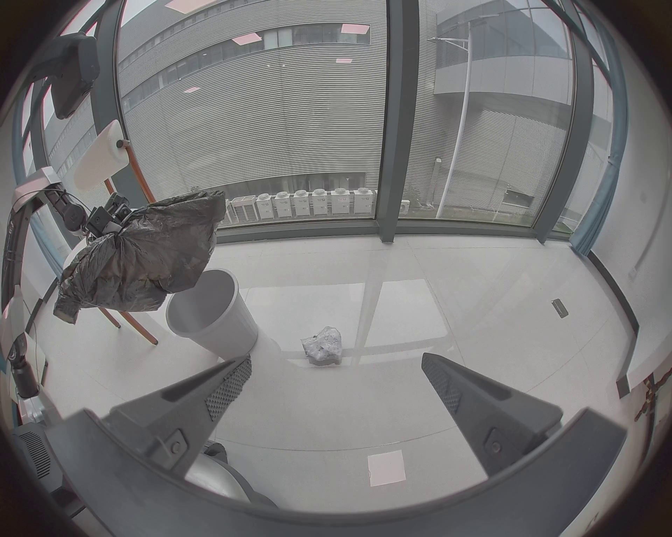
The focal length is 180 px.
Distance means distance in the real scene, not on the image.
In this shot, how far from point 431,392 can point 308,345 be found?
413 mm

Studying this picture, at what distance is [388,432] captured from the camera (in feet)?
1.25

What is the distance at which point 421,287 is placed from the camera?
73.9cm

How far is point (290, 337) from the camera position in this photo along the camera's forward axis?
1.965 ft

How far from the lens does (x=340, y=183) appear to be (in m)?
0.89

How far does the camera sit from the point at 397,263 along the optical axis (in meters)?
0.84

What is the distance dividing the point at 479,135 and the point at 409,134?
54.3 cm

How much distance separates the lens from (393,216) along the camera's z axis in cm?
84.3

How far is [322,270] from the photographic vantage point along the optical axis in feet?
2.69

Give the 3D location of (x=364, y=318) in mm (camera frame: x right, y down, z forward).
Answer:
(110, 177, 647)

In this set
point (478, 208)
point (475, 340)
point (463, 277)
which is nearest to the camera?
point (475, 340)

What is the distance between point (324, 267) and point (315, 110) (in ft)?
2.38

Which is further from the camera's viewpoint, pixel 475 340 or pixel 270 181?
pixel 270 181

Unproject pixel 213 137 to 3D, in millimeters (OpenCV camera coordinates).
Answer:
(-593, -651, 664)

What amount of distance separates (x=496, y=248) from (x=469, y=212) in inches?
11.55

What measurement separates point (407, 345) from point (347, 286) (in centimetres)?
33.0

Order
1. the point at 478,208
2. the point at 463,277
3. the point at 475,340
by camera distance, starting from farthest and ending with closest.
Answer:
the point at 478,208 > the point at 463,277 > the point at 475,340

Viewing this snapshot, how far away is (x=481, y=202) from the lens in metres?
0.95

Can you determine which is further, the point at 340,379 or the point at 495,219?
the point at 495,219

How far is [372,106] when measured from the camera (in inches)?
25.06

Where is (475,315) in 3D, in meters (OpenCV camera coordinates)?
(0.582, 0.187, 0.620)

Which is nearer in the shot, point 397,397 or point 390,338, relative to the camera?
point 397,397

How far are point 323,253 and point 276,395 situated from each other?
2.110 feet
